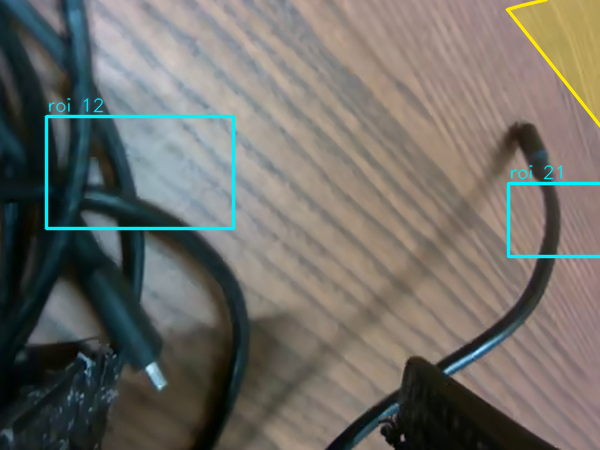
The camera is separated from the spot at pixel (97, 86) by 9 cm.
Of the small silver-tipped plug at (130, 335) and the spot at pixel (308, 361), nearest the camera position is the small silver-tipped plug at (130, 335).
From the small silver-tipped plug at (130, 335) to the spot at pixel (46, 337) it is 2 cm.
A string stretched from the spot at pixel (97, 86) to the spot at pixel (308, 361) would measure 10 cm.
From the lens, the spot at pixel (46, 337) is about 9 cm away.
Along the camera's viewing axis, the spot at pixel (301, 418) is 14 cm out.
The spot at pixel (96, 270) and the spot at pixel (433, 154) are 13 cm apart.
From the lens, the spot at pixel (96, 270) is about 9 cm away.
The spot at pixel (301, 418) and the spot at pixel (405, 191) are 9 cm apart.
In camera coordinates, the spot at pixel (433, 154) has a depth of 16 cm.
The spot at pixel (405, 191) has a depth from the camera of 16 cm.
